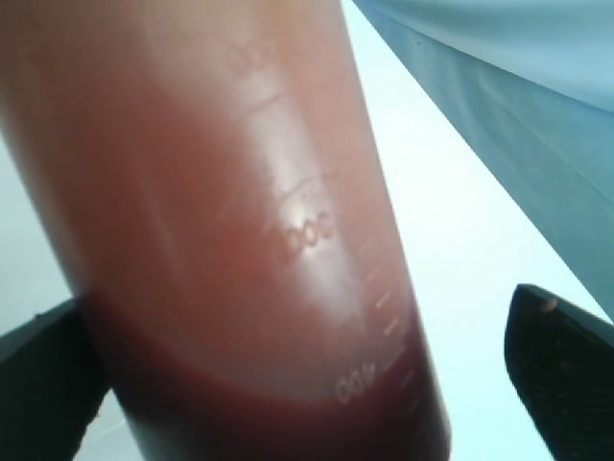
Give me the direct distance from the bottle seen at (221, 211) to the surface at (78, 33). Give it in cm. 3.6 cm
need distance the surface at (508, 70) to the surface at (438, 89)
Give it in cm. 17.4 cm
what's the real distance the surface at (149, 235) to the surface at (546, 352)
Give it in cm. 8.6 cm
Distance from camera: which is greater, the bottle seen at (221, 211) or the surface at (508, 70)? the surface at (508, 70)
From where this photo was taken, how far away is the surface at (149, 235) (cm)? 8.2 cm
